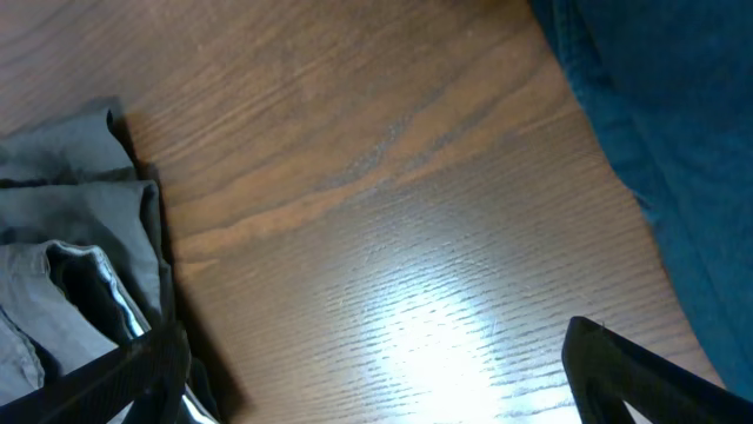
(1) How big is the sideways gap from the hand to the blue garment at <654, 57>, and which way (cm)? Use signs: + is left.
Solution: -12.6
(2) Identify whether the end effector should move up or down in the wrist image to point at the blue garment at <654, 57>.
Solution: up
(3) How far forward until the jaws are level with the blue garment at <654, 57> (cm)?
Solution: 11.3
